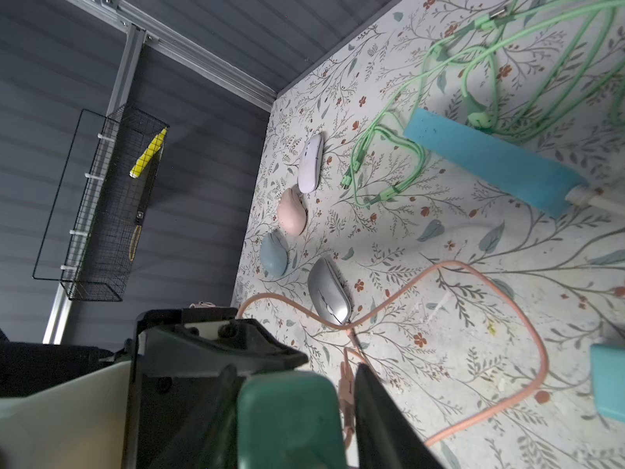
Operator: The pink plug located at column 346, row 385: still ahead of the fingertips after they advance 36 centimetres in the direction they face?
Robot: No.
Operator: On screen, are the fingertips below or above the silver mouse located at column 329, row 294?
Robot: Below.
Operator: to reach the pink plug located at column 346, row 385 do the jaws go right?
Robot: Yes.
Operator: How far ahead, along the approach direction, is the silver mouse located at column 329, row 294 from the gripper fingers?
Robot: 25.2 centimetres.
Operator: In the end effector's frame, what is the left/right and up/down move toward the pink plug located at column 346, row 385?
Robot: Right: 6.2 centimetres and down: 24.7 centimetres.
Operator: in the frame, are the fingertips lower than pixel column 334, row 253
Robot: Yes.
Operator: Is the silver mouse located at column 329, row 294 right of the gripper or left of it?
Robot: Right.
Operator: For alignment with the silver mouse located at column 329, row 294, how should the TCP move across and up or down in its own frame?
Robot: Right: 4.3 centimetres and down: 16.9 centimetres.
